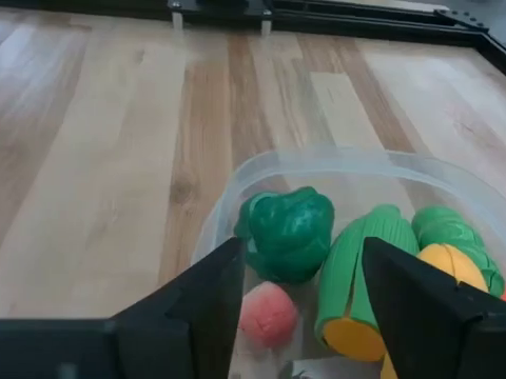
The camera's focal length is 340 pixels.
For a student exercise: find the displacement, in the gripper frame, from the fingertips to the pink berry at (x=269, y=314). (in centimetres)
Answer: 1.2 left; 4.9 down; 2.8 forward
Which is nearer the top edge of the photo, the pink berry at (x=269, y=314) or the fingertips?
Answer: the fingertips
